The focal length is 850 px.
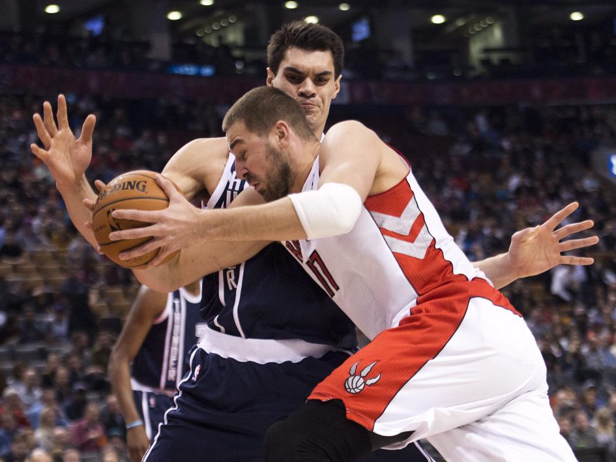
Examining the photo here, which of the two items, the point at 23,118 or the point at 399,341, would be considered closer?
the point at 399,341

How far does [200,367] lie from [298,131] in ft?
3.48

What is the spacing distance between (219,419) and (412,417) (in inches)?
33.8

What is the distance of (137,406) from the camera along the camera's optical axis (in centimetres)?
549

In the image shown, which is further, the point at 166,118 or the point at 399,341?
the point at 166,118

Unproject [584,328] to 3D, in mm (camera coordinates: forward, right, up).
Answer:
(13940, 4522, -1600)

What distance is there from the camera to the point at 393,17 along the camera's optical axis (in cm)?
2573

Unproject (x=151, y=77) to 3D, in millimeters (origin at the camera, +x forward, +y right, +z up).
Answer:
(20645, -3789, 3710)

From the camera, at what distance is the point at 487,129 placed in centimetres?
2392

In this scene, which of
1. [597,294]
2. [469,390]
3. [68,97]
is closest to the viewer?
[469,390]

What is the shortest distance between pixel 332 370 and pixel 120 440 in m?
4.51

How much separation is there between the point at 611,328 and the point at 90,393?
868cm

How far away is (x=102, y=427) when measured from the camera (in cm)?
792

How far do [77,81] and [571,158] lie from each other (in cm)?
1316

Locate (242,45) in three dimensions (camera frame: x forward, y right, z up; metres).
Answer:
(24.55, -1.90, 5.33)

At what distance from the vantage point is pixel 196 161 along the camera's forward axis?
3.61 metres

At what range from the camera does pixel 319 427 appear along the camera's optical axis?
2775mm

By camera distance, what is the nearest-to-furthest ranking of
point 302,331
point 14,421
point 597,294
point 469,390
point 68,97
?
point 469,390 → point 302,331 → point 14,421 → point 597,294 → point 68,97

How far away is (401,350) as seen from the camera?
2.90m

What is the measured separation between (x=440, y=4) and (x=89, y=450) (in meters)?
21.1

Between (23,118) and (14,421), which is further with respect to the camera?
(23,118)

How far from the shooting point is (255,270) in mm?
3506

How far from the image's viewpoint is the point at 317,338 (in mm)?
3465
